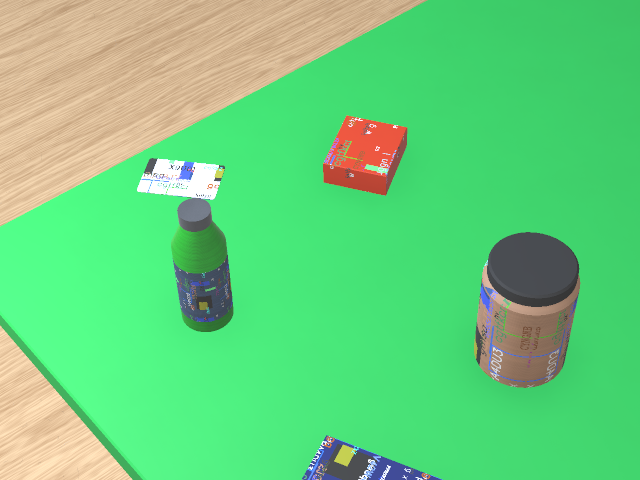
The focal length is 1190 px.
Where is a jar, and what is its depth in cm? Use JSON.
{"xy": [526, 309], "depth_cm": 100.6}
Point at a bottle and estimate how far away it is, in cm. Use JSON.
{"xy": [201, 268], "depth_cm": 107.4}
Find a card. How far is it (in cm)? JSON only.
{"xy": [181, 178], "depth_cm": 128.8}
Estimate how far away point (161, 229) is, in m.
1.236
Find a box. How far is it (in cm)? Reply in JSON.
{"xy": [365, 155], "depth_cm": 126.6}
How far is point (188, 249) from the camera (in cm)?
106.4
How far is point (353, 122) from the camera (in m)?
1.304
